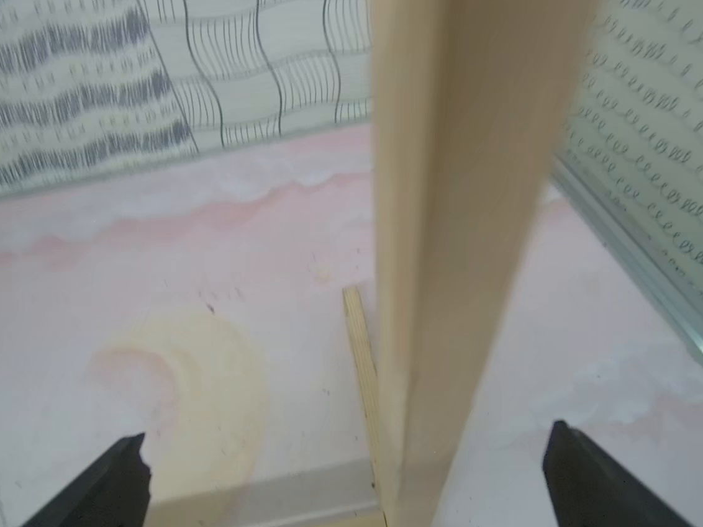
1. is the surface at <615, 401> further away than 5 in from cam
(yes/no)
yes
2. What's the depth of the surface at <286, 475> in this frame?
Somewhere near 10.0 in.
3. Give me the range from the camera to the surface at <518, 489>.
It's roughly 9.5 in from the lens.
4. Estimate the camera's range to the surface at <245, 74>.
Looks like 16.8 in.
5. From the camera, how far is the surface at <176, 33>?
Looks like 15.0 in.
